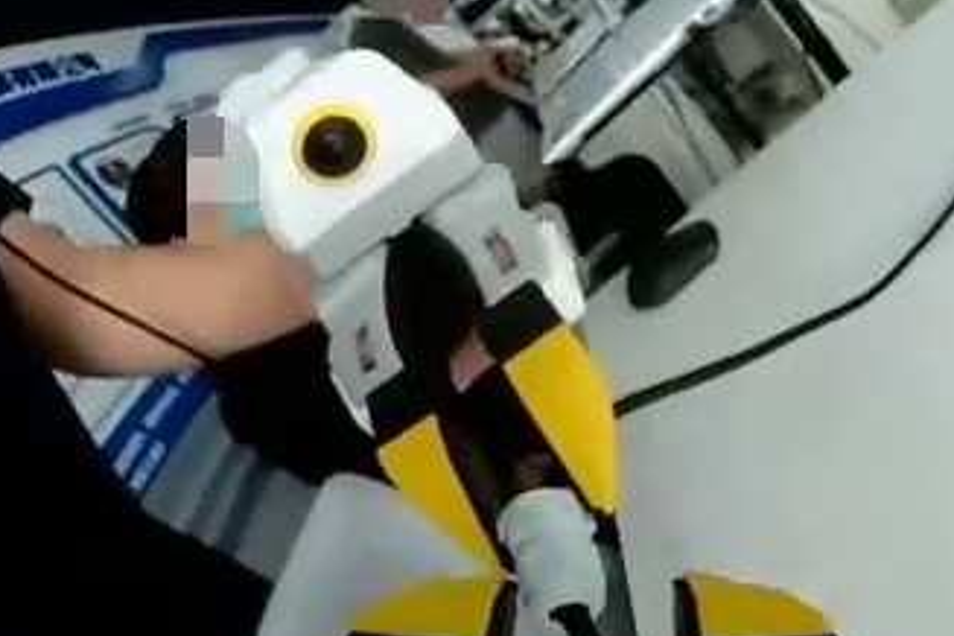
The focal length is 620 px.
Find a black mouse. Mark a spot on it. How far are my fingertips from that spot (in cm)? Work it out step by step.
Where the fingertips would meet: at (589, 565), depth ≈ 12.5 cm
Black mouse: at (681, 255), depth ≈ 52.1 cm
Forward = object depth − fingertip depth = 52.1 − 12.5 = 39.6 cm
Right of the fingertips ≈ 8.9 cm
Down from the fingertips ≈ -8.5 cm
Total distance = √(forward² + right² + down²) = √(39.6² + 8.9² + (-8.5)²) = 41.5 cm
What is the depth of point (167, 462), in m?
1.324
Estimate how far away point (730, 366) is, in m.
0.407
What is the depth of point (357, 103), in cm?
18.6
